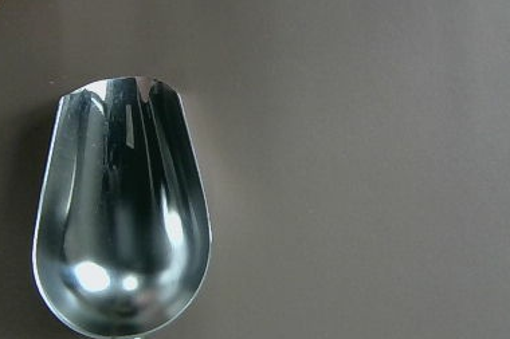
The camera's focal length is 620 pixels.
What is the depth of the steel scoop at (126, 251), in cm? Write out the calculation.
True size ~ 10.0 cm
Opposite edges: (32, 237), (209, 264)
Size in the image = sqrt((209 - 32)**2 + (264 - 237)**2) = 179 px
Depth = focal length * true size / size in the image = 620 * 10.0 / 179 = 34.6 cm
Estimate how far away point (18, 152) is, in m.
0.380
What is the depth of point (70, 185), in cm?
35.5
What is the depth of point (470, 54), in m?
0.391
